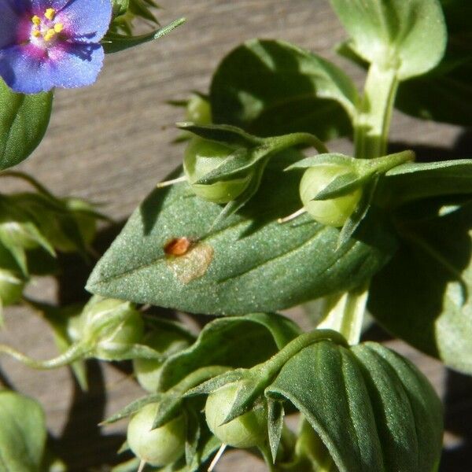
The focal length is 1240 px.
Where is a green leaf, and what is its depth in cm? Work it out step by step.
Pixel: (236, 252)
Edges: (99, 262), (394, 245)
Apparent size = sqrt((394 - 99)^2 + (262 - 245)^2) = 295 px
Physical size: about 2.1 cm
Distance = focal length * physical size / apparent size = 1240 * 2.1 / 295 = 8.8 cm
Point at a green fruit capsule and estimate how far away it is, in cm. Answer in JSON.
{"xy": [207, 163], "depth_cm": 8.3}
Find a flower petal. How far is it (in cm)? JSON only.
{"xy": [75, 64], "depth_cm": 8.0}
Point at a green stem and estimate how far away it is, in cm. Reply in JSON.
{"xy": [375, 112], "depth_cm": 9.6}
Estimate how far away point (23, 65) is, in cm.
7.9
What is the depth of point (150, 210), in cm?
8.8
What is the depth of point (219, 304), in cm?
8.8
